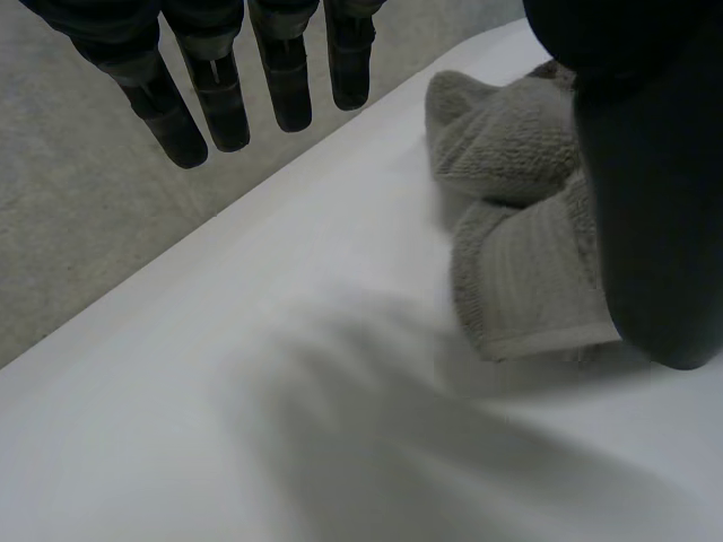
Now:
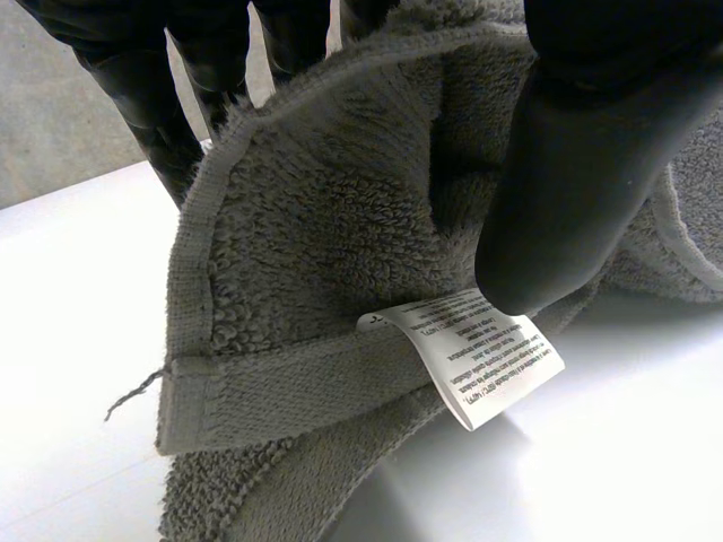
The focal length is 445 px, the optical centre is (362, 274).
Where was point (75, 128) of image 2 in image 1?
out of view
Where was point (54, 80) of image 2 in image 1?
out of view
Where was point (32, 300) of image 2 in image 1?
out of view
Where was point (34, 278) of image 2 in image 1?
out of view
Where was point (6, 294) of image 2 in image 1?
out of view
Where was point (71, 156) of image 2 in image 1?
out of view
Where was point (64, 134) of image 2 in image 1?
out of view
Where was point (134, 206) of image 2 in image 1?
out of view
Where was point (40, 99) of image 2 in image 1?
out of view
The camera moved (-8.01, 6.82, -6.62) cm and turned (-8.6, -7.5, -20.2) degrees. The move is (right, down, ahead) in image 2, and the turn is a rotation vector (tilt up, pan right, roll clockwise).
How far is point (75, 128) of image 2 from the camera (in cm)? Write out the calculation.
In image 1: out of view, so can't triangulate
Estimated depth ≈ 56.9 cm
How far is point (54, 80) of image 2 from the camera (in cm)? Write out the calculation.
In image 1: out of view, so can't triangulate
Estimated depth ≈ 53.9 cm
